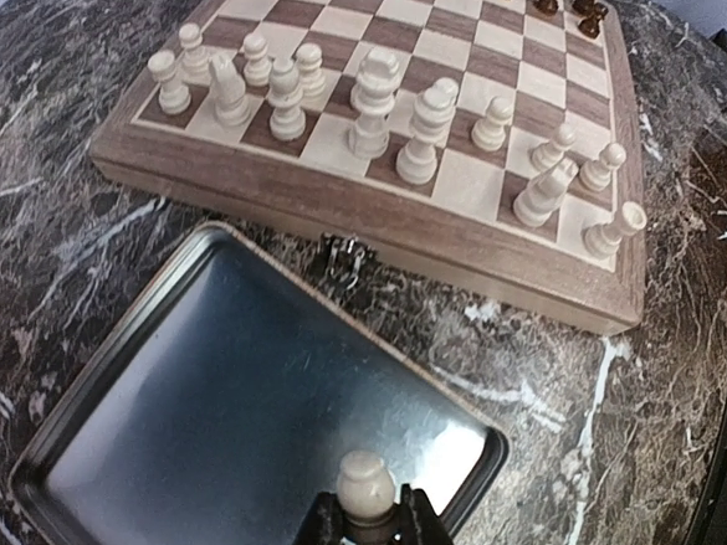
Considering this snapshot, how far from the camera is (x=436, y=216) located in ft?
0.591

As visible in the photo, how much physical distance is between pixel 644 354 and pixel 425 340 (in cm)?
12.3

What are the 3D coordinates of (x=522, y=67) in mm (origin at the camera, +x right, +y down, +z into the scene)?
(94, -122, 221)

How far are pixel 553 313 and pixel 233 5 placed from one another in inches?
10.10

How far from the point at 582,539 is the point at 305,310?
172mm

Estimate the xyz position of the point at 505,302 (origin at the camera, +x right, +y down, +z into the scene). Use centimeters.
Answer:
(6.7, 1.4, 19.3)

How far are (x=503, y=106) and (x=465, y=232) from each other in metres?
0.063

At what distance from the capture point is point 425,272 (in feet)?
0.627

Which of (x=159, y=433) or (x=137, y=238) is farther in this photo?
(x=137, y=238)

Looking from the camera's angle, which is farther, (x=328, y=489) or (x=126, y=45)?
(x=126, y=45)

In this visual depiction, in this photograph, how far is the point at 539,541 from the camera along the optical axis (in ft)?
0.511

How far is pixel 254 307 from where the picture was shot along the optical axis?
0.184 metres

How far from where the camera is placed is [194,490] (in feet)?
0.507

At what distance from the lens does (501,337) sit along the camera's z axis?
18.9 cm

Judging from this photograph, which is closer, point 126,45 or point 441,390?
point 441,390

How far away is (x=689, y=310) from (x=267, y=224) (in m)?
0.243

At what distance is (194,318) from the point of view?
0.180 metres

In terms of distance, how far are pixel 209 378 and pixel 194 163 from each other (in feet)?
0.318

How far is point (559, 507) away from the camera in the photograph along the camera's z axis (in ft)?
0.531

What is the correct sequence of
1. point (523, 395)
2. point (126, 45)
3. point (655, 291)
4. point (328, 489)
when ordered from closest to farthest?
point (328, 489) → point (523, 395) → point (655, 291) → point (126, 45)

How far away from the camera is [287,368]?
17.7 cm

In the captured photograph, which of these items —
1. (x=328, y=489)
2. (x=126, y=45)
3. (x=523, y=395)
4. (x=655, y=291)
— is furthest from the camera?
(x=126, y=45)

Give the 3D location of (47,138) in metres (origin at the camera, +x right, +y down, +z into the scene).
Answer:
(-0.201, -0.087, 0.212)
